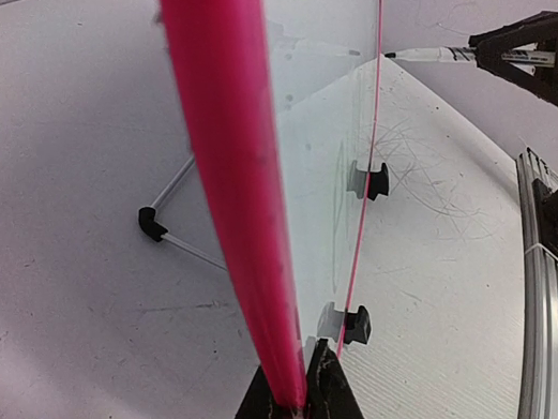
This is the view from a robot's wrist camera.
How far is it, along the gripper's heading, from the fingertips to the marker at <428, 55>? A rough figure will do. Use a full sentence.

The marker at <428, 55> lies ahead of the gripper tips, along the gripper axis, by 17 centimetres.

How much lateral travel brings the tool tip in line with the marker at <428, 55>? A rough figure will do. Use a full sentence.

Measured sideways from the fingers, the position of the marker at <428, 55> is 8 centimetres right.

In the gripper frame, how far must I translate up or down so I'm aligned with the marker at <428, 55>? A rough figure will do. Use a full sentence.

Viewed through the wrist-mounted camera, the marker at <428, 55> is displaced vertically from the gripper's boresight by 7 centimetres up.

